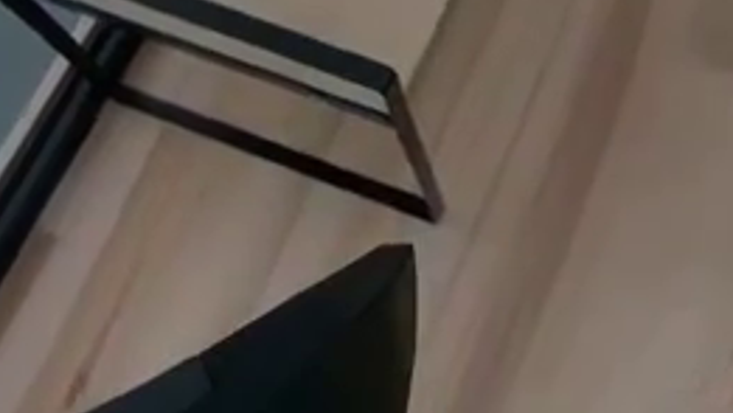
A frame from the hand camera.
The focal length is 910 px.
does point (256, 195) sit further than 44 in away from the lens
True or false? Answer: False
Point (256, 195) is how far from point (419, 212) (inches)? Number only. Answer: 3.6
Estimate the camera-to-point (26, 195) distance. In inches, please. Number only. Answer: 20.9
